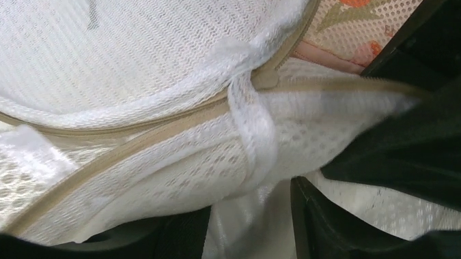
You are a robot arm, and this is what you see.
State the lateral offset of the orange floral pouch with respect to the gripper tips.
right 60 mm
Looking down the gripper's axis, how far ahead of the tips is the orange floral pouch?
68 mm
